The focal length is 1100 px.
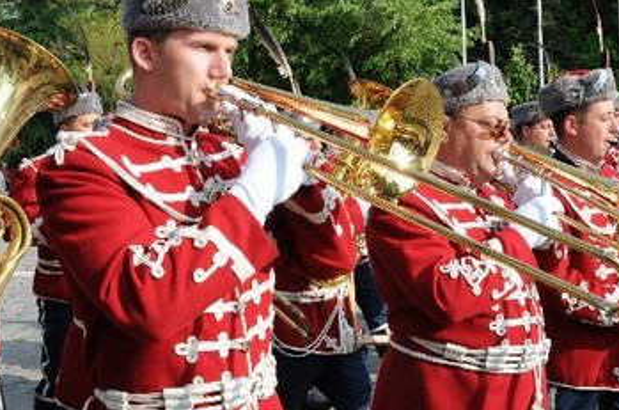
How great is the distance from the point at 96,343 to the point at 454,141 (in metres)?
1.78

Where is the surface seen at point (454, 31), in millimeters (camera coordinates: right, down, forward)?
(4452, -5338, 34258)

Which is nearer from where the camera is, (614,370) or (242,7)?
(242,7)

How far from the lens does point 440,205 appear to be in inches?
152

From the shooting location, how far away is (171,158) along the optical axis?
2795mm

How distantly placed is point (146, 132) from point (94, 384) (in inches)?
26.0

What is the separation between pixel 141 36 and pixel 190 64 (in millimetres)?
159

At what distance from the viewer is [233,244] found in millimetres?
2542

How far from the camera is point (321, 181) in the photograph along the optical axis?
119 inches

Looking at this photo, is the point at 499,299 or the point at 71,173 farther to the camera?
the point at 499,299

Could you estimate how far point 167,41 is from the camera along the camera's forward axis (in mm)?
2752

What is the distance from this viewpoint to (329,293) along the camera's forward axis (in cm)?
564

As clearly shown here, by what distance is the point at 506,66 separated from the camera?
107 ft

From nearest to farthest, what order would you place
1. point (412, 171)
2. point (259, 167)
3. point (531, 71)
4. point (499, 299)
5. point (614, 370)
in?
point (259, 167)
point (412, 171)
point (499, 299)
point (614, 370)
point (531, 71)

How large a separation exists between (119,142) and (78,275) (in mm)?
377

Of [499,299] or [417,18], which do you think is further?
[417,18]

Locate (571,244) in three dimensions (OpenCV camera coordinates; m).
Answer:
(0.80, 0.12, 3.42)

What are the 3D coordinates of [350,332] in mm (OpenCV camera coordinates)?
(203, 641, 5553)

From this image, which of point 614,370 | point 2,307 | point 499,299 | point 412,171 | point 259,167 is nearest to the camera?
point 259,167

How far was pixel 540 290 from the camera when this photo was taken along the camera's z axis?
4.71 meters

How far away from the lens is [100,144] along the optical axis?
2.72m

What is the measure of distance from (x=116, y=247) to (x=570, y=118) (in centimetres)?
321

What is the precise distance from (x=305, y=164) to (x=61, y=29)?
3101 centimetres
